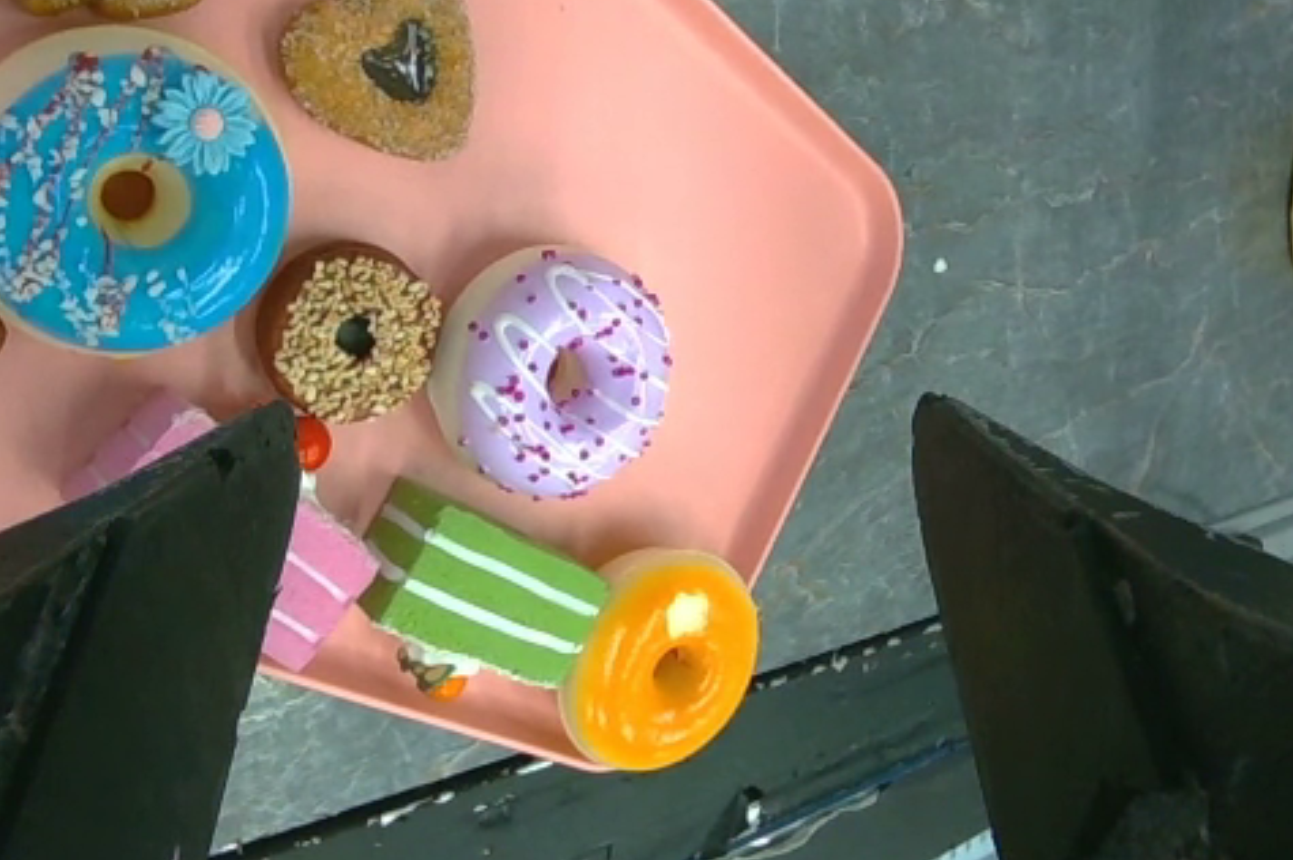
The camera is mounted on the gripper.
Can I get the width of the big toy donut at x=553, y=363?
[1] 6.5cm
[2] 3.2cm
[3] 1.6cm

1

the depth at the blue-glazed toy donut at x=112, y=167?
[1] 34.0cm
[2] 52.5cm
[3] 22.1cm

3

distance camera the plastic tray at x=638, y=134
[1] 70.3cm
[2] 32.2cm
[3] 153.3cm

2

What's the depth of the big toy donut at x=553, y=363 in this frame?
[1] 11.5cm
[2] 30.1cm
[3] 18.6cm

2

